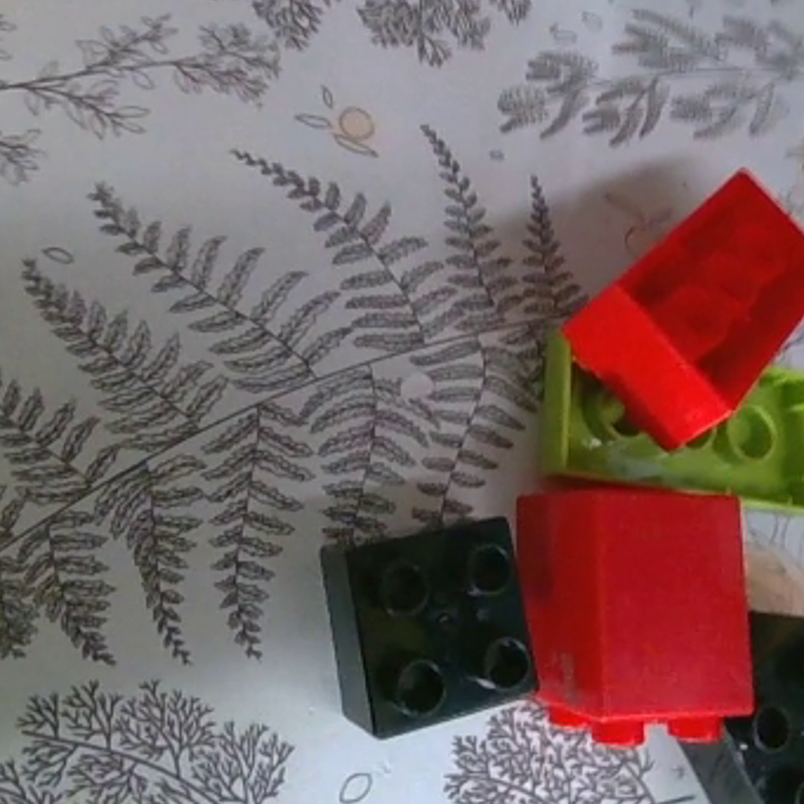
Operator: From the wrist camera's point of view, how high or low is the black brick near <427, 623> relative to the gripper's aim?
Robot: down by 2.1 inches
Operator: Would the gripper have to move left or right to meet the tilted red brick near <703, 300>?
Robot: right
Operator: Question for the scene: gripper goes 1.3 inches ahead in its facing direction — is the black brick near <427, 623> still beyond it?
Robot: yes
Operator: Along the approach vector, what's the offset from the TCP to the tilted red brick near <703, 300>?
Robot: ~3.5 inches
